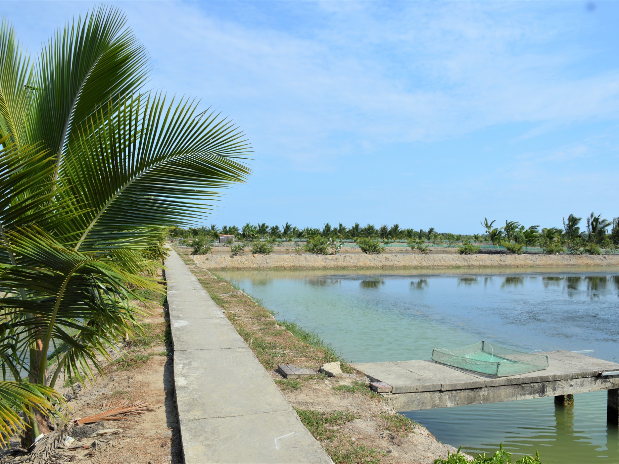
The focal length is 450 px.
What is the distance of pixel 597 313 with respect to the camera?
16.9 meters

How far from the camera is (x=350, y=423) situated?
422cm

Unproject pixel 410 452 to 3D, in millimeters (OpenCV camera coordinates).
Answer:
(838, 1842, 3755)

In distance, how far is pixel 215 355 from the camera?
5702 millimetres

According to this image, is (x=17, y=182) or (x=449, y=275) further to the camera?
(x=449, y=275)

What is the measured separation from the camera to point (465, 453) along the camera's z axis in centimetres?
517

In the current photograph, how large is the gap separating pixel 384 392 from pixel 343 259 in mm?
29513

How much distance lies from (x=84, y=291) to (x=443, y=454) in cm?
319

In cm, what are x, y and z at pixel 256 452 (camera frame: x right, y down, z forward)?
(-38, 159, 324)

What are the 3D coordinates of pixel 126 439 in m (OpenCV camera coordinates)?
(-1.55, 1.75, 3.80)

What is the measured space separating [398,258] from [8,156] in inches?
1377

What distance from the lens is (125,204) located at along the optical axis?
3.30 metres

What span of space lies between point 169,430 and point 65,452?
81 centimetres

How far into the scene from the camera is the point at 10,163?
9.41ft

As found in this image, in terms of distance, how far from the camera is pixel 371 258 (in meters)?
35.7

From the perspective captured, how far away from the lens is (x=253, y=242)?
36670mm

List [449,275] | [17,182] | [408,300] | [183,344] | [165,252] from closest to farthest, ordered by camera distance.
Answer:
[17,182] → [183,344] → [165,252] → [408,300] → [449,275]

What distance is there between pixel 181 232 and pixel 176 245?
29.1m

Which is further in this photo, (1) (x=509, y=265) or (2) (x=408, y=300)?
(1) (x=509, y=265)

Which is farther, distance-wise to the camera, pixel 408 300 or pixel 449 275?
pixel 449 275

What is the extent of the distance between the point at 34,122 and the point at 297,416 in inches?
131

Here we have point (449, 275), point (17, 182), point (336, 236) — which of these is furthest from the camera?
point (336, 236)

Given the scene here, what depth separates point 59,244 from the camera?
292 centimetres
